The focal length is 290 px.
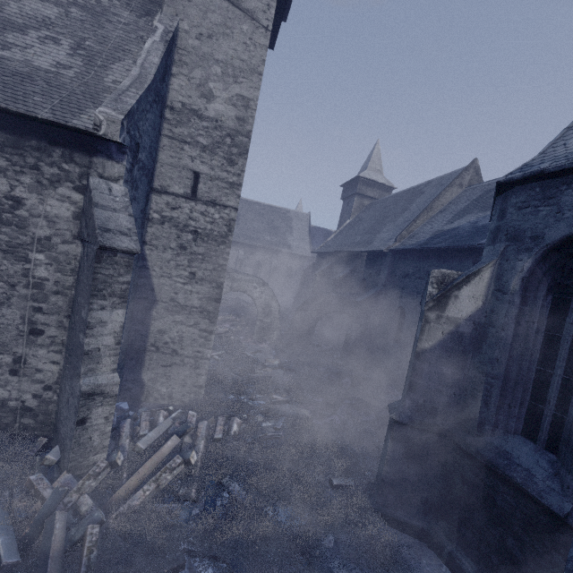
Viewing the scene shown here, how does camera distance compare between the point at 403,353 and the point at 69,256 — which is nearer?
the point at 69,256

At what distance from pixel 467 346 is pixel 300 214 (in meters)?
36.9

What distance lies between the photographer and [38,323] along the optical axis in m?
6.06

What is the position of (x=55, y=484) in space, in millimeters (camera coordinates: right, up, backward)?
(-4096, -3510, -5070)

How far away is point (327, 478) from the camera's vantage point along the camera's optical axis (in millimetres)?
7164

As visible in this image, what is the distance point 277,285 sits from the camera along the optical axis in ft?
122

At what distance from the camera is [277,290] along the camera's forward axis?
3734 cm

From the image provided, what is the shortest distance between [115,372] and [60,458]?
207 cm

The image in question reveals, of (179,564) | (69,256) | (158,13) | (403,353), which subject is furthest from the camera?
(403,353)

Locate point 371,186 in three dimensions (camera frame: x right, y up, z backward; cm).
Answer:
(858, 1012, -2905)

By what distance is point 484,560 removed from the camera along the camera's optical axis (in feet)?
16.4

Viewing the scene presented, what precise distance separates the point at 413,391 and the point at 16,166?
9338 millimetres

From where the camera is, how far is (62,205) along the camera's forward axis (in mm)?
5934

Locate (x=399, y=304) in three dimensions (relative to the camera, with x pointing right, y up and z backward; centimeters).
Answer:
(612, -99, -1548)

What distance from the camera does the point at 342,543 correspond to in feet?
18.0

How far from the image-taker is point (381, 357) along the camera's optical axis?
1619 centimetres

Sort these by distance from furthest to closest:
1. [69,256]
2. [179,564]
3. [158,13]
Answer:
1. [158,13]
2. [69,256]
3. [179,564]

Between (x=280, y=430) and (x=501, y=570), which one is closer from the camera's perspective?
(x=501, y=570)

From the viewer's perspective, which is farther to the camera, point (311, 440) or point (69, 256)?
point (311, 440)

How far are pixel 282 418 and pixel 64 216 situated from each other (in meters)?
8.09

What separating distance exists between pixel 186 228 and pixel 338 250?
52.7ft

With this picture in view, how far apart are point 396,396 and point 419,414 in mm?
8149

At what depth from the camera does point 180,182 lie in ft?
28.1
